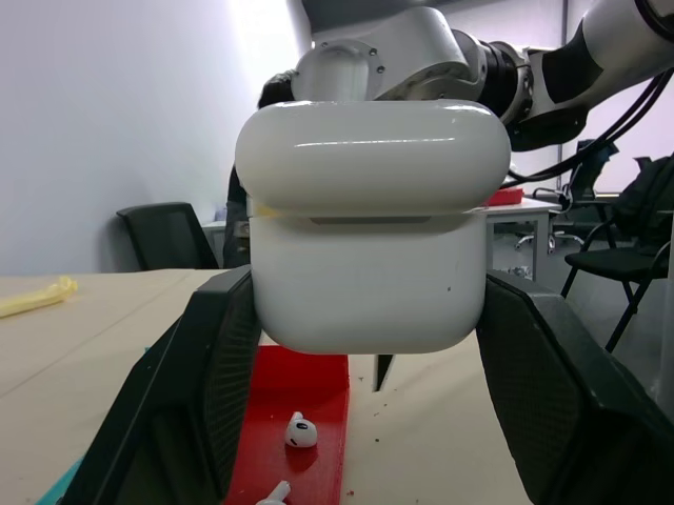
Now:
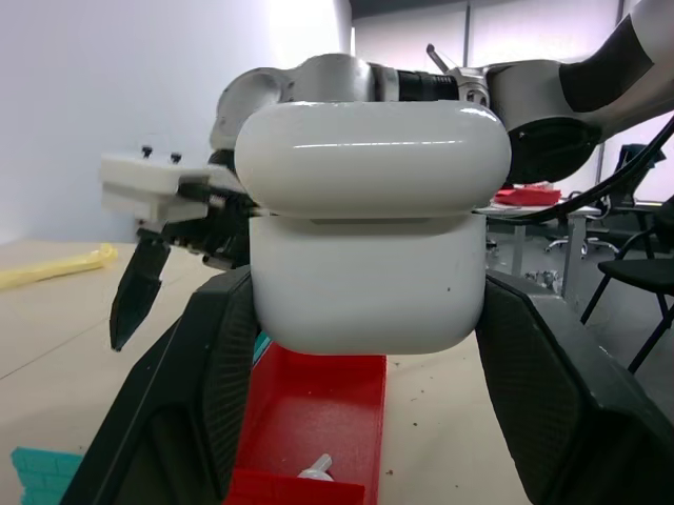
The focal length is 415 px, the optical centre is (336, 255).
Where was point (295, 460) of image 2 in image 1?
[252, 490]
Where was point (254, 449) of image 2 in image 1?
hidden
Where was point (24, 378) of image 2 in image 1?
out of view
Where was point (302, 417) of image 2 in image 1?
[263, 443]
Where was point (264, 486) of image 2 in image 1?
out of view
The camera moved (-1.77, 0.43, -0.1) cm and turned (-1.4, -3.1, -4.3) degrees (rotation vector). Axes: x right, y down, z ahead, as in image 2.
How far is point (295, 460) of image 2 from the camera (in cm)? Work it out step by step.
Same point in image 1: (252, 490)
Lens distortion: small
With the camera's turn undone = (252, 490) rotated by (1.4, 3.1, 4.3) degrees = (260, 469)
Shift in x = 260 - 295 = -35 px
Pixels from centre = 260 - 336 = -76 px
Depth = (focal length · move right - pixels from centre · move ahead) / shift = (415 · (-1.77) - (-76) · (-0.1)) / (-35) = (-734.55 - 7.6) / (-35) = -742.15 / (-35) = 21.2 cm
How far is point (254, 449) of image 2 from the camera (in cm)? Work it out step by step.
Same point in image 1: hidden, so can't triangulate
Depth by eye ≈ 22.5 cm
